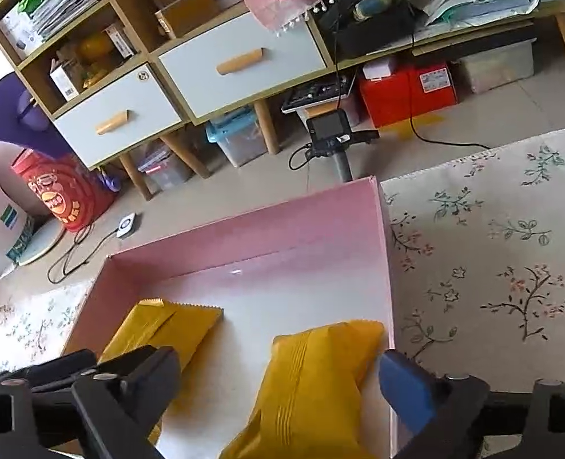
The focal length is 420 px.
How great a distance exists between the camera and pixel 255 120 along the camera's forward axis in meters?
1.119

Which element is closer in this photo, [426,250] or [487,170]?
[426,250]

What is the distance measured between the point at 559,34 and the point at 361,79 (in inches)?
23.58

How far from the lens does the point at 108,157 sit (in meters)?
1.156

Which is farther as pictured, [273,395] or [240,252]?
[240,252]

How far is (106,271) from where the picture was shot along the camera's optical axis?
1.184 feet

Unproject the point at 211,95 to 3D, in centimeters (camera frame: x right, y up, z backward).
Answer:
(-17.7, 33.6, -102.0)

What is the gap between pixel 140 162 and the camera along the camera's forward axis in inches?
49.50

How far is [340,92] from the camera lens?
0.979m

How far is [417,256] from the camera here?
0.281 metres

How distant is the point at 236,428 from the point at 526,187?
0.264 m

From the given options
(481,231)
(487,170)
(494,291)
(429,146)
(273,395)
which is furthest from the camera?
(429,146)

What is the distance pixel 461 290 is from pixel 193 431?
193 millimetres

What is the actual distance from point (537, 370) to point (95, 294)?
339 mm

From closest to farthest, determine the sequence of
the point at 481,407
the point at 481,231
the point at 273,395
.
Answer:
the point at 481,407, the point at 273,395, the point at 481,231

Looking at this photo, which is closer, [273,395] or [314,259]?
[273,395]

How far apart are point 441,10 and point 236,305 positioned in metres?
0.848

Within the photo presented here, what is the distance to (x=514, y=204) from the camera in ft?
0.891

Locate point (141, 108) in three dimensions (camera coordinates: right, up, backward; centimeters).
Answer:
(-37.0, 32.3, -104.8)

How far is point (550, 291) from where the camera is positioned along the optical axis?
0.213 meters

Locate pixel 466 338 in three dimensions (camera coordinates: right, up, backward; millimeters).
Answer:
(105, -61, -220)

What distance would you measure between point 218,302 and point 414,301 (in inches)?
6.00

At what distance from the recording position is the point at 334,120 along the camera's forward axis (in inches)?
34.43
